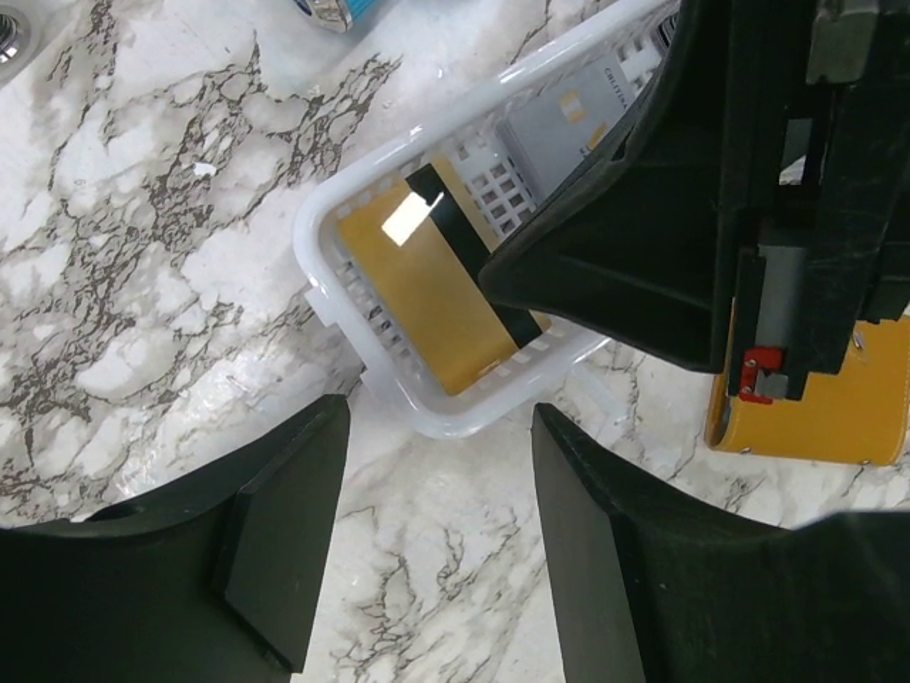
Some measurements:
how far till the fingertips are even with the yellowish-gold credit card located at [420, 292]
About 8.3cm.
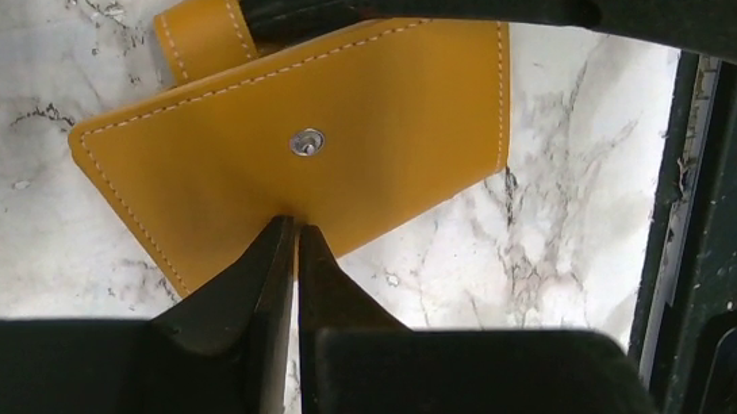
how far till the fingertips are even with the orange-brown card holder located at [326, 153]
About 1.1cm.
